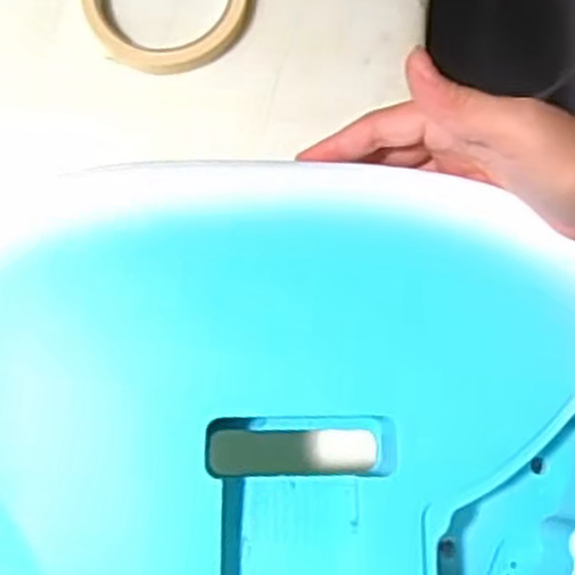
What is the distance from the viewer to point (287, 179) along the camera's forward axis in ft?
1.222

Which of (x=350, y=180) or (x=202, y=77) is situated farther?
(x=202, y=77)

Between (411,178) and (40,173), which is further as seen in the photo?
(40,173)

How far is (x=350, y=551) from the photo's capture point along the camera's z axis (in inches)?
14.29

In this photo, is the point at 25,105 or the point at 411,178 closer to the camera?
the point at 411,178

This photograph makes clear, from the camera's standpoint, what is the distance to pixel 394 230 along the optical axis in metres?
0.372

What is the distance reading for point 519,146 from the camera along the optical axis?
0.326 metres

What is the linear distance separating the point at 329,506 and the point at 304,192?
0.134 metres

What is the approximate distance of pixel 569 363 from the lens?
37.1 cm

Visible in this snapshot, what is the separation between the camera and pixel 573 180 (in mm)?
329

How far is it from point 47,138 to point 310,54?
0.519ft

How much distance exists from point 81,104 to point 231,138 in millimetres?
90

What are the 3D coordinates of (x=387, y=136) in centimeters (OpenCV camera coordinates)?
(4.5, -6.9, 37.9)

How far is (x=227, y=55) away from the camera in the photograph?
1.586 feet

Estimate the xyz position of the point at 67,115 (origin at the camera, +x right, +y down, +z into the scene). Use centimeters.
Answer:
(-12.7, -10.0, 48.8)

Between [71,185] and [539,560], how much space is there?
0.874ft

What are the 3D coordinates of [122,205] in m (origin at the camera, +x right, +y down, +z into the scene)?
(-0.069, -0.035, 0.357)

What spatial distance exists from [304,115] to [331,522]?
230mm

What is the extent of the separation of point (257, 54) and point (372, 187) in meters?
0.152

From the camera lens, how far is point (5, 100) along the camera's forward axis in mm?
486

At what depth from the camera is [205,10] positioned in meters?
0.488
